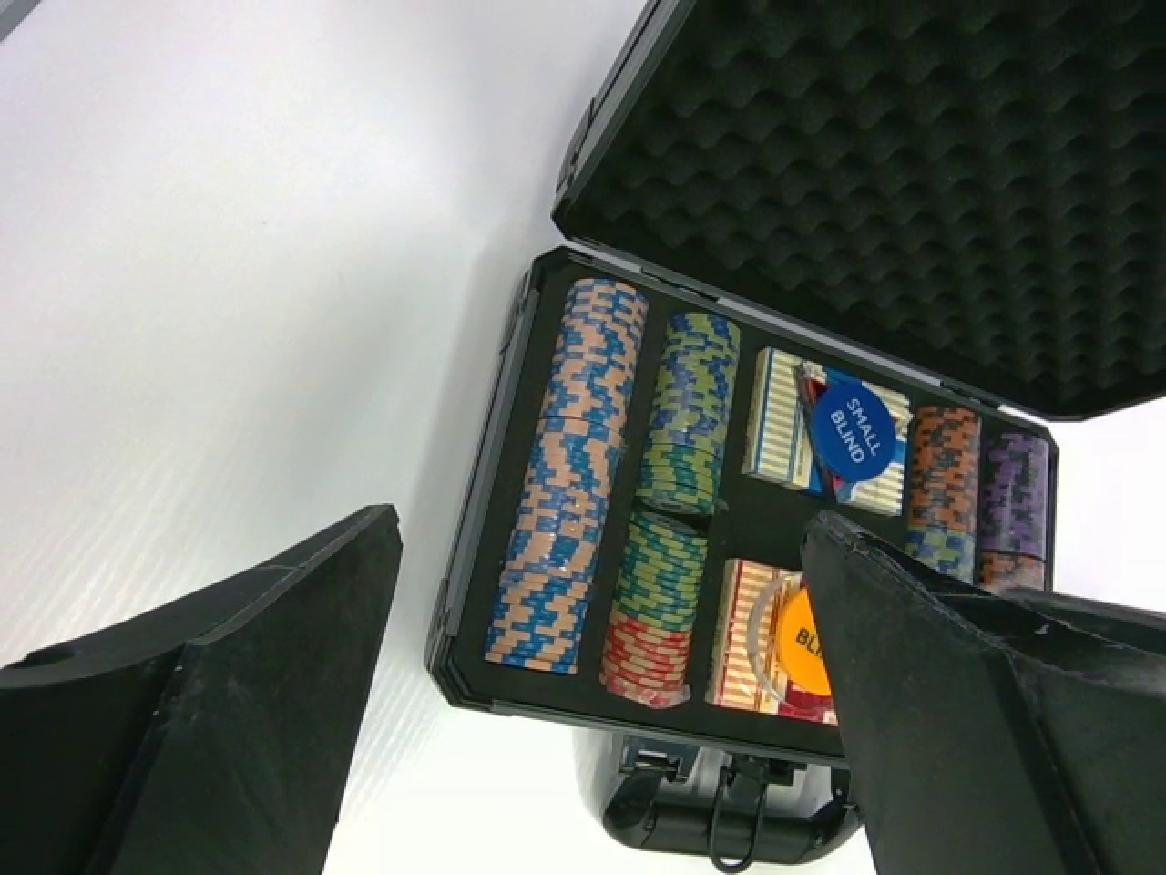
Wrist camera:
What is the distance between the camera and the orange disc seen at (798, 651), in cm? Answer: Roughly 31.5 cm.
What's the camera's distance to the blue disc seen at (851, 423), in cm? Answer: Approximately 34.6 cm.
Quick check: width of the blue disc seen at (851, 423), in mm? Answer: That'd be about 48 mm.
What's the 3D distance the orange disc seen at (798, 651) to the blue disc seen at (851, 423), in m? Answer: approx 0.112 m
